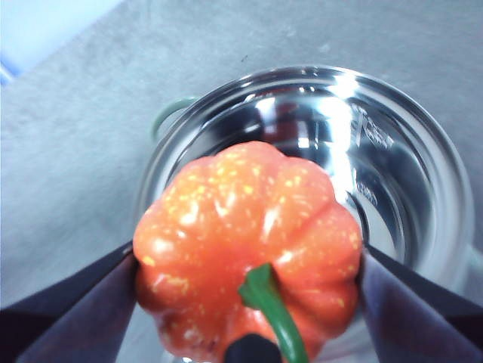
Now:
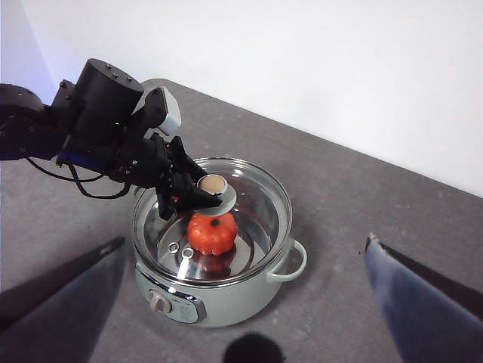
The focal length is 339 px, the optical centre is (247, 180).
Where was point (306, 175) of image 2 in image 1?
[473, 75]
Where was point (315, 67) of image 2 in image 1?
out of view
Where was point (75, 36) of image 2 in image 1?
out of view
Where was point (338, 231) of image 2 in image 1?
out of view
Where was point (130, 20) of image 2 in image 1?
out of view
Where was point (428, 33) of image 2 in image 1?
out of view
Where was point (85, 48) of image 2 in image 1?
out of view
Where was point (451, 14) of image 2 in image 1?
out of view
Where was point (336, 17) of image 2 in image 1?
out of view
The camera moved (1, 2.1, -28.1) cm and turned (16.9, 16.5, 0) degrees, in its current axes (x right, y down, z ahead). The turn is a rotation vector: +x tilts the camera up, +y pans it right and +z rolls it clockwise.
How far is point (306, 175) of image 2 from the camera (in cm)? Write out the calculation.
Same point in image 1: (473, 75)
Lens distortion: small
Without the rotation = (473, 75) rotated by (-16.9, -16.5, 0) degrees = (346, 185)
Shift in x = 346 − 306 = 40 px
Pixels from centre = 346 − 247 = 99 px
Depth = (focal length × move right − pixels from centre × move ahead) ÷ shift = (339 × 1 − 99 × (-28.1)) ÷ 40 = (339 − (-2781.9)) ÷ 40 = 3120.9 ÷ 40 = 78.0 cm
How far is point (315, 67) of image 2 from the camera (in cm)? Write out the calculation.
Same point in image 1: out of view, so can't triangulate
Depth by eye ≈ 79.4 cm
